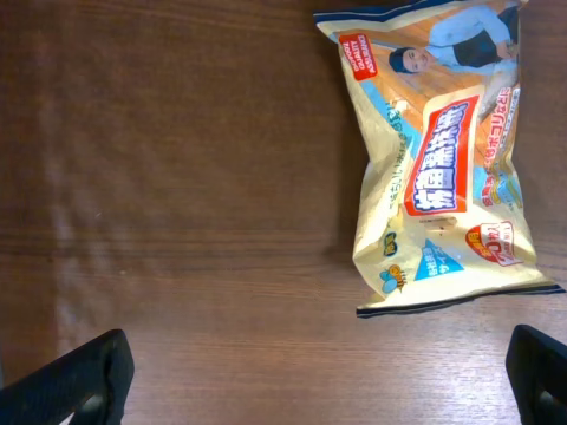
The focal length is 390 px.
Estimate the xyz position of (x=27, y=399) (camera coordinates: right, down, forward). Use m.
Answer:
(-0.042, 0.031, 0.068)

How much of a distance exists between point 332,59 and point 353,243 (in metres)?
0.132

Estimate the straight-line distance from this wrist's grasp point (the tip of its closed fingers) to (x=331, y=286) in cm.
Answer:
20.2

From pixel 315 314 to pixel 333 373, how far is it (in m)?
0.055

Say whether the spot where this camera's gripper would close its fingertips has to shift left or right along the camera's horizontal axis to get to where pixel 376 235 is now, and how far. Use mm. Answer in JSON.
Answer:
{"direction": "right", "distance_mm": 54}

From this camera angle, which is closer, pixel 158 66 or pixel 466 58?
pixel 466 58

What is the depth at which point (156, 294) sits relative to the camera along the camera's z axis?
0.983 feet

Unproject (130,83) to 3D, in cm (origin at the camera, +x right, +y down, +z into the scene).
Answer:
(-10.1, -8.6, 26.7)

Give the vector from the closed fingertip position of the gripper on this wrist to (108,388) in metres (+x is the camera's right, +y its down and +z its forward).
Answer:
(-0.048, 0.005, -0.005)

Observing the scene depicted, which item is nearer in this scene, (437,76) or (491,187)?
(437,76)

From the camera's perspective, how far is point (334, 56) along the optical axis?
258 millimetres

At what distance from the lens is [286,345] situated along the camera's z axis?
0.305 metres

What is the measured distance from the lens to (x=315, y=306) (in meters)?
0.297

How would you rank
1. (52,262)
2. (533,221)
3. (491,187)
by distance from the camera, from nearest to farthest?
(491,187) → (533,221) → (52,262)

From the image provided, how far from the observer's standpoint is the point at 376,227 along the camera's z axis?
0.254 meters

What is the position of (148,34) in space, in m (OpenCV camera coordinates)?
(-0.087, -0.116, 0.260)

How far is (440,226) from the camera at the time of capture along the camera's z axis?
10.06 inches

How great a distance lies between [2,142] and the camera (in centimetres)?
27.9

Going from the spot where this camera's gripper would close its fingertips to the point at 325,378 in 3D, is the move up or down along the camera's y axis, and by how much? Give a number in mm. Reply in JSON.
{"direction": "down", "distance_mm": 102}

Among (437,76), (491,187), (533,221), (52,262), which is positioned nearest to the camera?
(437,76)

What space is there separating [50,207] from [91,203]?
0.095 ft

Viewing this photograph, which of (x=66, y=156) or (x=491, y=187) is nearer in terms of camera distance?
(x=491, y=187)

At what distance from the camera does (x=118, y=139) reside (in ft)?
0.905

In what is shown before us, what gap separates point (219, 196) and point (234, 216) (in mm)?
18

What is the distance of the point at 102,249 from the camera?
293 millimetres

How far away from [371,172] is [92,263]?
0.697 feet

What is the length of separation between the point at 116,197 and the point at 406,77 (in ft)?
0.695
